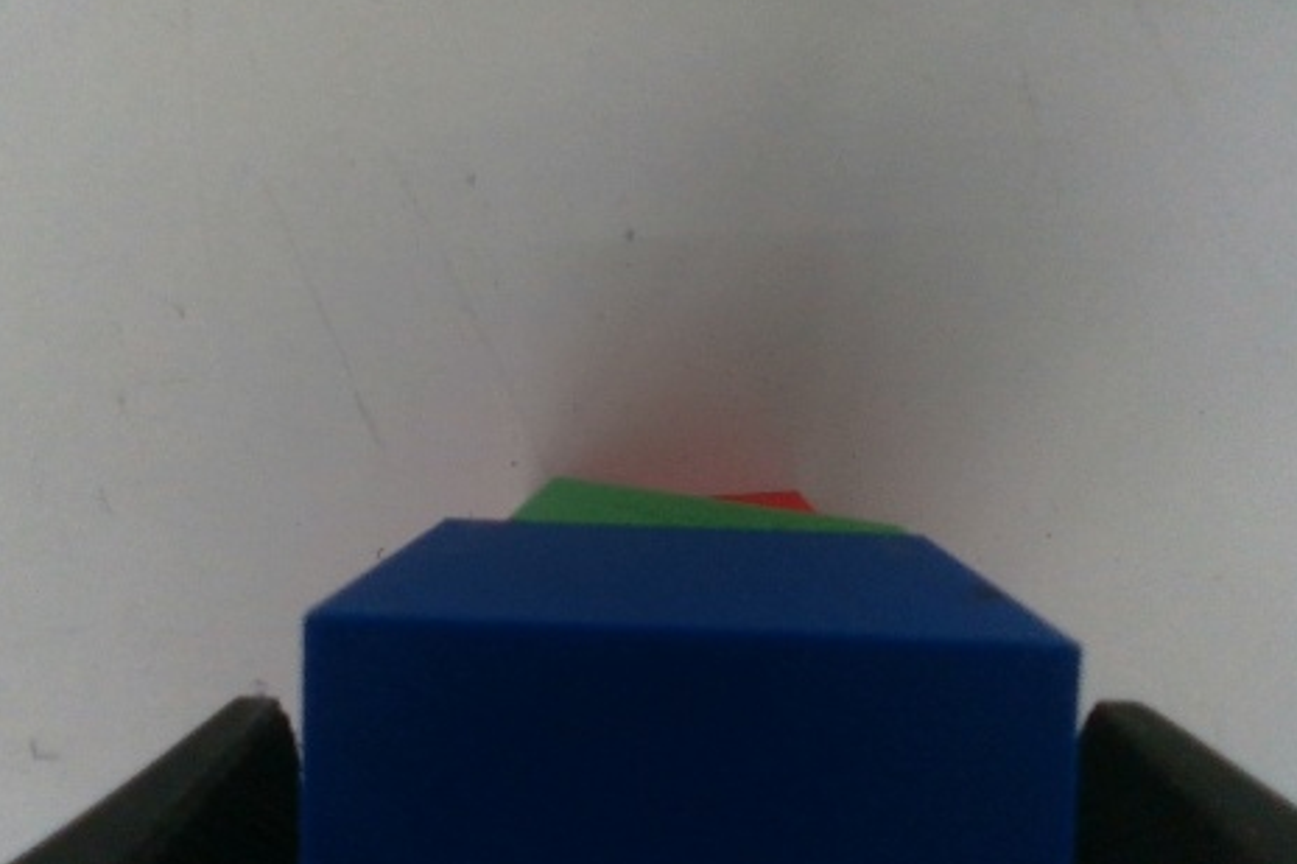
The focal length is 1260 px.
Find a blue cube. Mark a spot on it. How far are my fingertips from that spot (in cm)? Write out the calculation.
Where the fingertips would meet: pixel (675, 804), depth ≈ 11.9 cm
Blue cube: pixel (694, 745), depth ≈ 10.5 cm
Ahead = object depth - fingertip depth = 10.5 - 11.9 = -1.4 cm
Right of the fingertips ≈ 0.1 cm
Down from the fingertips ≈ -0.9 cm
Distance = √(ahead² + right² + down²) = √((-1.4)² + 0.1² + (-0.9)²) = 1.7 cm
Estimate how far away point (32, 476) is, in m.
0.235
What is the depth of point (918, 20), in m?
0.229
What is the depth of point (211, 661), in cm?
23.8
